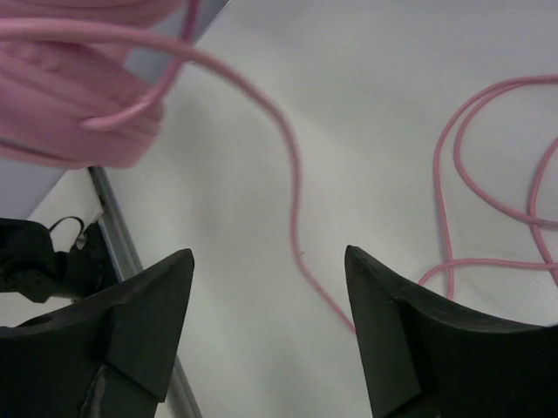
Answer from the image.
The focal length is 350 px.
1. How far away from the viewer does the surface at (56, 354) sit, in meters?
About 0.060 m from the camera.
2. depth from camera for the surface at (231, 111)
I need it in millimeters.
Looks like 474 mm.
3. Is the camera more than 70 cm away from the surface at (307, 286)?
Nope
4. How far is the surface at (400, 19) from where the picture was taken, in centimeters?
37.1 cm or so.
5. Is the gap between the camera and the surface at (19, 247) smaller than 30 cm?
Nope
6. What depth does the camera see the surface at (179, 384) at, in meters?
It's about 0.375 m away.
